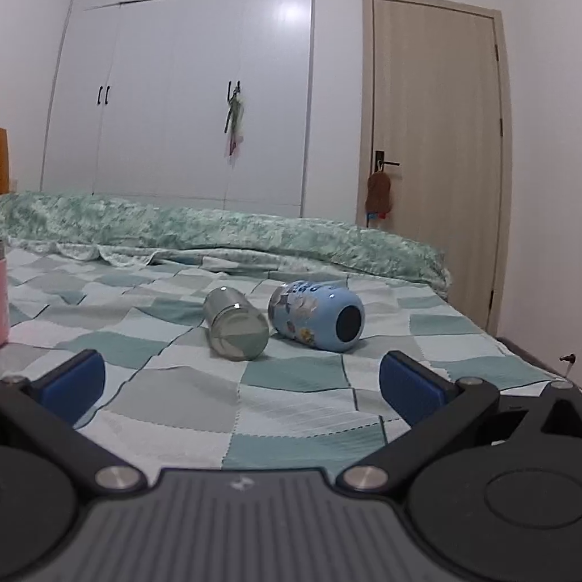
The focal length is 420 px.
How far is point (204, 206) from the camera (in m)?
2.438
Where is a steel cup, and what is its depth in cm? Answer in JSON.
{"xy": [235, 324], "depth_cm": 45.4}
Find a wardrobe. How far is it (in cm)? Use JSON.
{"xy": [186, 83], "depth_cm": 243.0}
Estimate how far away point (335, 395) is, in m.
0.342
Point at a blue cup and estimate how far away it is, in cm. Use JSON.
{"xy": [317, 316], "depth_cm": 50.0}
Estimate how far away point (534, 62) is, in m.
1.785
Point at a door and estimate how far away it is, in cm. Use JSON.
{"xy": [436, 129], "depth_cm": 217.6}
